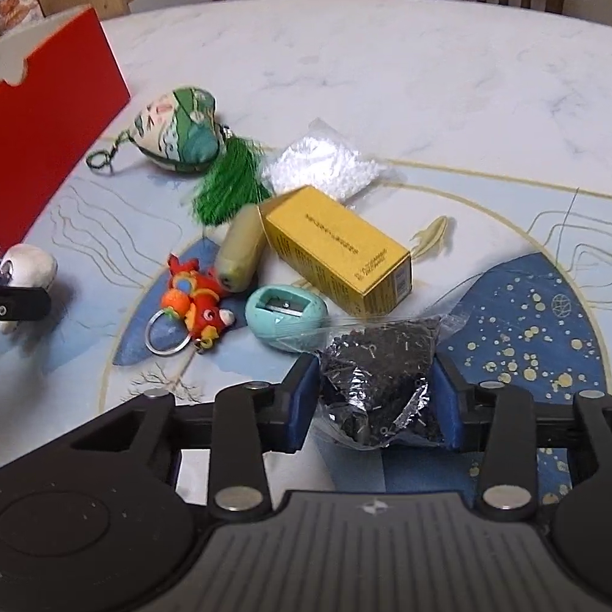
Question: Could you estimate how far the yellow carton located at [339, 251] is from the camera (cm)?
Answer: 20.2 cm

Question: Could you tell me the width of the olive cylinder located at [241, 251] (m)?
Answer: 0.020 m

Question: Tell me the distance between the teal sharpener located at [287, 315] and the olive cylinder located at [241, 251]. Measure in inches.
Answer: 1.7 in

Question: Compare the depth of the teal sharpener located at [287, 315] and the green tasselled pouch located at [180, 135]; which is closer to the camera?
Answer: the teal sharpener

